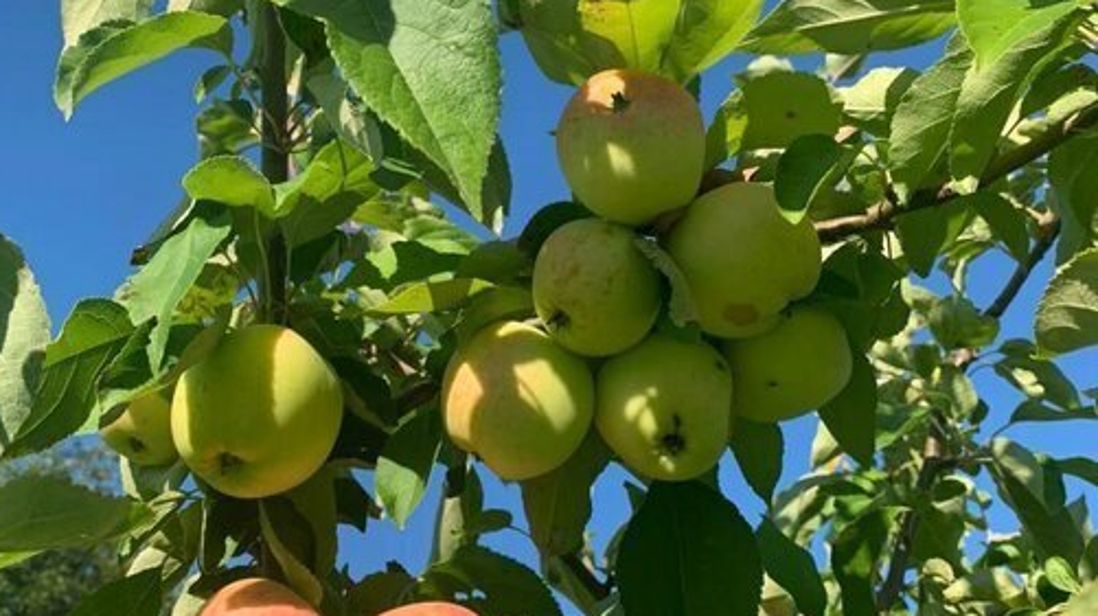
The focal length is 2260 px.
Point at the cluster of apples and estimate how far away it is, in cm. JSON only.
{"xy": [623, 303], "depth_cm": 73.9}
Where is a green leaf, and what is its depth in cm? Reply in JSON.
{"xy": [384, 1], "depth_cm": 65.0}
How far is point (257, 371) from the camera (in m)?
0.71
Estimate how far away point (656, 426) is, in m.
0.74
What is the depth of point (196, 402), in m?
0.71
